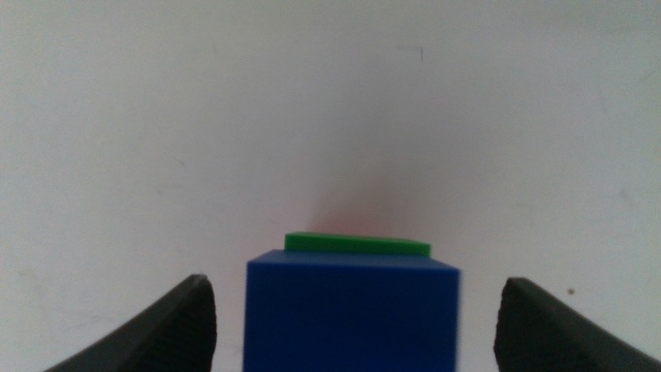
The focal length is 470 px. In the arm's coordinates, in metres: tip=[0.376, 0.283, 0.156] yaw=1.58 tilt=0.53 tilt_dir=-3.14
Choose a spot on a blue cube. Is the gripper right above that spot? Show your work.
Blue cube: pixel (351, 314)
Where the gripper would land: (351, 312)
Error right in the picture ≈ 0.000 m
Error up in the picture ≈ -0.001 m
Picture right, in the arm's axes = (cos(yaw), sin(yaw)) = (cos(1.58), sin(1.58)) = (-0.009, 1.000)
Picture up, in the arm's axes = (-sin(yaw), cos(yaw)) = (-1.000, -0.009)
Move = error right * picture right + error up * picture up = 0.000 * (-0.009, 1.000) + (-0.001) * (-1.000, -0.009) = (0.001, 0.000) m
Target = tip + move = (0.376, 0.283) + (0.001, 0.000) = (0.377, 0.283) m
Length of the move = sqrt(0.001^2 + 0.000^2) = 0.001 m
Lined up (within 0.02 m)? 0.001 < 0.02, so yes
